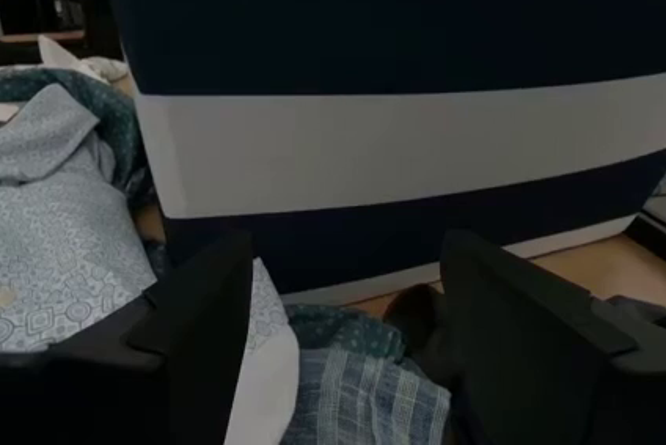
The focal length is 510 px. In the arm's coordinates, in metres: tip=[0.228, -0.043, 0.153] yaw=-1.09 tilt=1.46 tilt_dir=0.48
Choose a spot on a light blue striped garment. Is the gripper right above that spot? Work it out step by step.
Light blue striped garment: at (366, 403)
Spot straight below the gripper: below the image
Offset right in the image ≈ 0.020 m
Offset up in the image ≈ 0.053 m
Image right, in the arm's axes = (cos(yaw), sin(yaw)) = (cos(-1.09), sin(-1.09)) = (0.462, -0.887)
Image up, in the arm's axes = (-sin(yaw), cos(yaw)) = (0.887, 0.462)
Move = offset right * image right + offset up * image up = 0.020 * (0.462, -0.887) + 0.053 * (0.887, 0.462) = (0.056, 0.007) m
Target = tip + move = (0.228, -0.043) + (0.056, 0.007) = (0.284, -0.036) m
Distance to move = sqrt(0.056^2 + 0.007^2) = 0.056 m
Lined up (within 0.02 m)? 0.056 >= 0.02, so no
